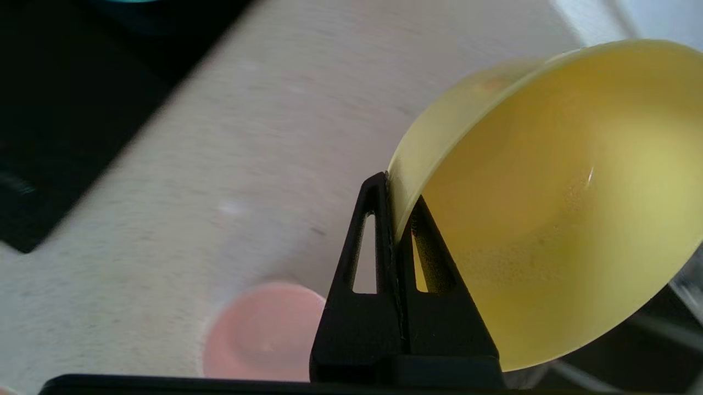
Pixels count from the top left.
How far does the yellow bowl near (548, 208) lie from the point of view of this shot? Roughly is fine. 6 inches.
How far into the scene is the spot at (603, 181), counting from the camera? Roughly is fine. 6 inches.
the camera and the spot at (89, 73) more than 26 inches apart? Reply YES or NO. NO.
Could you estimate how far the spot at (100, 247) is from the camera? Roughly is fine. 12 inches.
